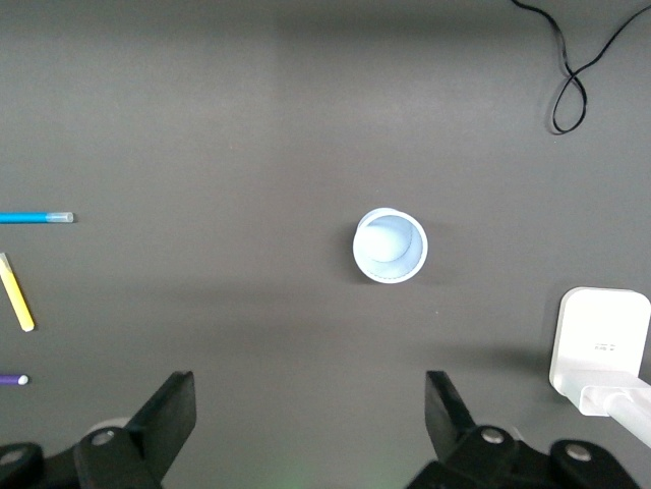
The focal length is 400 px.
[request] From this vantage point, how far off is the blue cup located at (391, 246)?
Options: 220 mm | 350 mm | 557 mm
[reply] 557 mm
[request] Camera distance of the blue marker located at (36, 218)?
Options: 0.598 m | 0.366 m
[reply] 0.598 m
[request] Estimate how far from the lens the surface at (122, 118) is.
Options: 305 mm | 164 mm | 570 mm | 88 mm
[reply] 570 mm
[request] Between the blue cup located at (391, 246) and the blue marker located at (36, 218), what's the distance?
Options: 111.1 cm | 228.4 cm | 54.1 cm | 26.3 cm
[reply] 54.1 cm
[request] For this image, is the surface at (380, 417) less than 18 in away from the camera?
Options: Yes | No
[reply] No
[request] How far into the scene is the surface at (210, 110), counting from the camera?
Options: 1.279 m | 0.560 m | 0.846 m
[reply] 0.560 m
